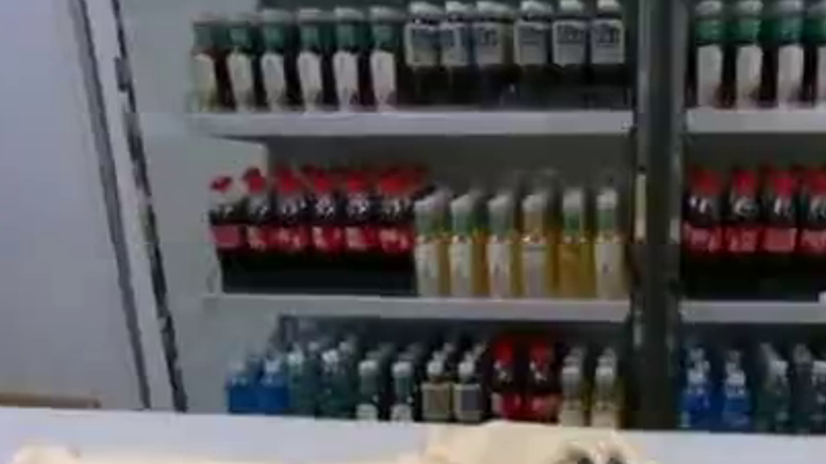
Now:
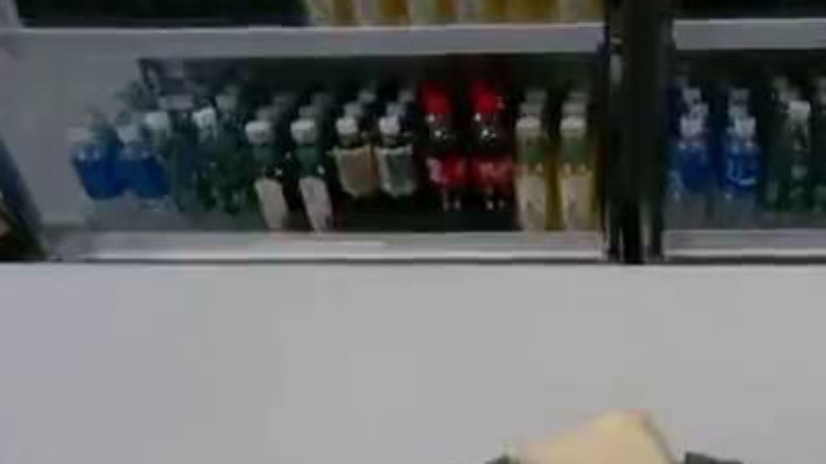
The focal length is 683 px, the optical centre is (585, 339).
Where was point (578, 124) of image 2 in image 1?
[608, 371]
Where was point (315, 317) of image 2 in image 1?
[464, 446]
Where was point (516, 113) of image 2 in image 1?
[562, 363]
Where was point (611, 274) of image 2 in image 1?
[620, 434]
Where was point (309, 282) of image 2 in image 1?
[458, 432]
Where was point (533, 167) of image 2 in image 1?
[572, 403]
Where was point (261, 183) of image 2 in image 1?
[362, 407]
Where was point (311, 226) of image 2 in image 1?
hidden
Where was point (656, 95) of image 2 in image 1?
[668, 352]
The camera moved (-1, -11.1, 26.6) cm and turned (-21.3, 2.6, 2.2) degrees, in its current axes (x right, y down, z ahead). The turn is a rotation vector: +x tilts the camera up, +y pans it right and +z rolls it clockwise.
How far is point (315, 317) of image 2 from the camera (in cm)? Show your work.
In image 1: (464, 446)
Lens distortion: small
Without the rotation = (464, 446) rotated by (21.3, -2.6, -2.2) degrees = (429, 194)
Shift in y = 194 - 317 = -123 px
Pixels from centre = 194 - 339 = -145 px
Depth = (focal length · move down - pixels from centre · move ahead) / shift = (683 · (-11.1) - (-145) · 26.6) / (-123) = (-7581.3 - (-3857)) / (-123) = -3724.3 / (-123) = 30.3 cm
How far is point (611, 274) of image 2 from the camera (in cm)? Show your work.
In image 1: (620, 434)
Lens distortion: small
Without the rotation = (620, 434) rotated by (21.3, -2.6, -2.2) degrees = (588, 176)
Shift in y = 176 - 274 = -98 px
Pixels from centre = 176 - 339 = -163 px
Depth = (focal length · move down - pixels from centre · move ahead) / shift = (683 · (-11.1) - (-163) · 26.6) / (-98) = (-7581.3 - (-4335.8)) / (-98) = -3245.5 / (-98) = 33.1 cm
